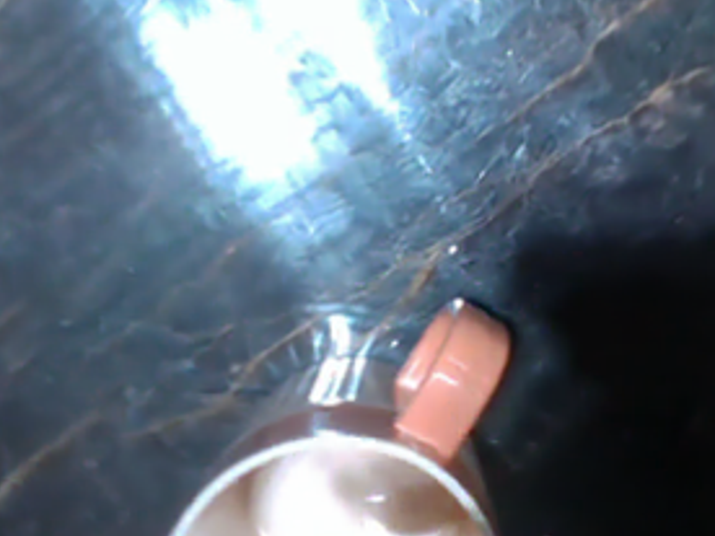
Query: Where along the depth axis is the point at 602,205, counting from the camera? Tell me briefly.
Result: Maybe 35.7 centimetres.
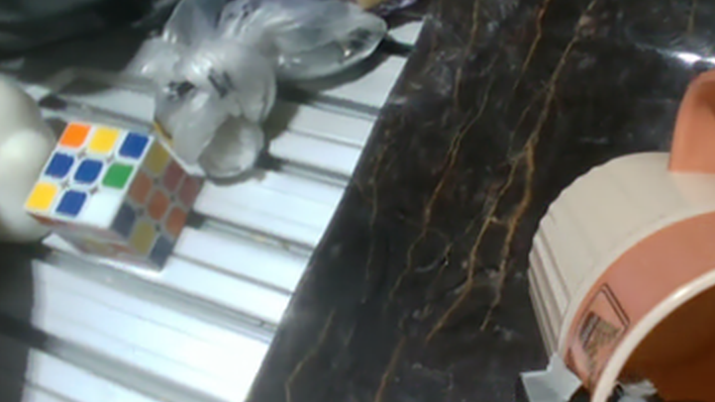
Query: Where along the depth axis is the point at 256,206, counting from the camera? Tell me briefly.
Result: Maybe 50.2 centimetres.
